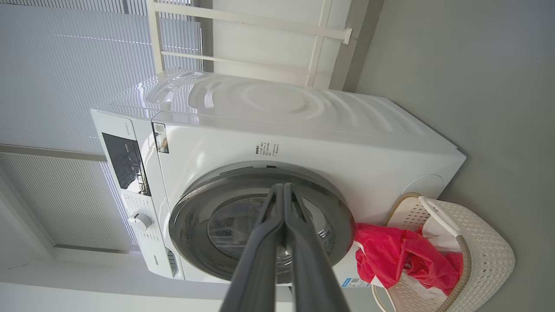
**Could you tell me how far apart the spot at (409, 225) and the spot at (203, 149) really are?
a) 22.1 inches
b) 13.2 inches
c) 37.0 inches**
a)

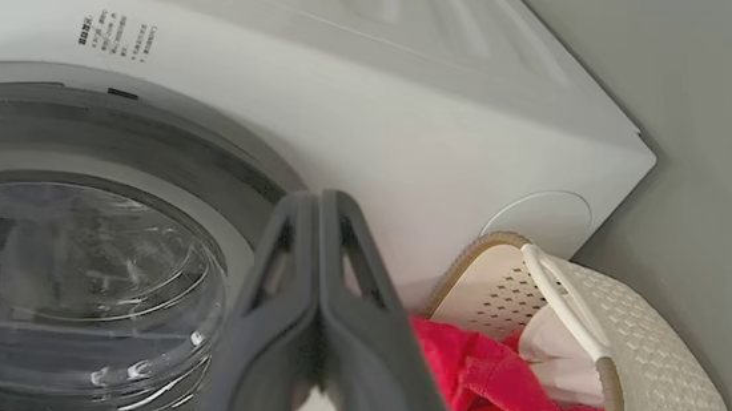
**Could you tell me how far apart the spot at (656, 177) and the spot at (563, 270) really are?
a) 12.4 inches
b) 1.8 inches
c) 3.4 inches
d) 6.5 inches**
d)

